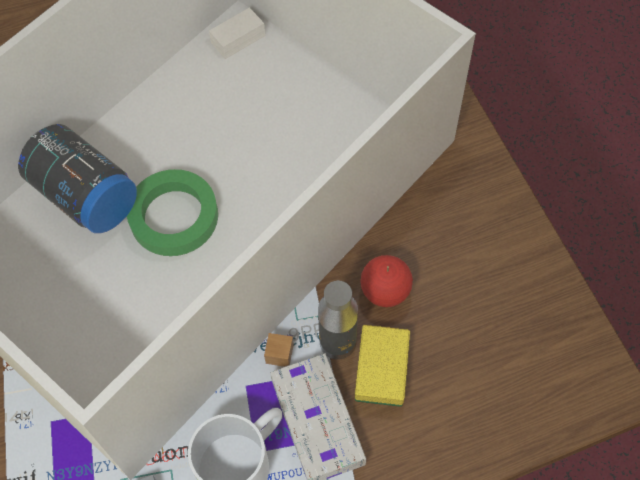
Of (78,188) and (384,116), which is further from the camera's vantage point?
(78,188)

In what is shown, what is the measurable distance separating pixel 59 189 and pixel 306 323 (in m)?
0.339

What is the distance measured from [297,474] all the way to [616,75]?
4.457ft

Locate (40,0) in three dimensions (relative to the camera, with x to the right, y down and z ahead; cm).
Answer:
(-41.5, -35.5, 137.9)

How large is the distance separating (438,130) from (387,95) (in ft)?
0.420

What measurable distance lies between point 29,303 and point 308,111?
1.460 feet

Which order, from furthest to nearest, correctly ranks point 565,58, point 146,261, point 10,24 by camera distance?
point 565,58 → point 10,24 → point 146,261

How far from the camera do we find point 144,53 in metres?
1.264

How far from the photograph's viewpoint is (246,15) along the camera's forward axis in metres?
1.318

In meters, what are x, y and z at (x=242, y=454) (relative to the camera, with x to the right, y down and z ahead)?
(-0.088, 0.244, 1.056)

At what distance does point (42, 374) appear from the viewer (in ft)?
2.877

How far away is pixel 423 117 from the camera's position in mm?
1090

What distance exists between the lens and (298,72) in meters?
1.304

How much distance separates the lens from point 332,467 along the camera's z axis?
3.356 ft

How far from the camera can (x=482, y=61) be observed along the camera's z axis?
207.0 cm

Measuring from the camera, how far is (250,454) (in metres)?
1.056

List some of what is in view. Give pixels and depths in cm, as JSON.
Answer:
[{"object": "mug", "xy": [232, 447], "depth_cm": 106.0}, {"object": "cube", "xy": [278, 350], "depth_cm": 108.7}]

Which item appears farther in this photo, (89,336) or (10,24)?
(10,24)
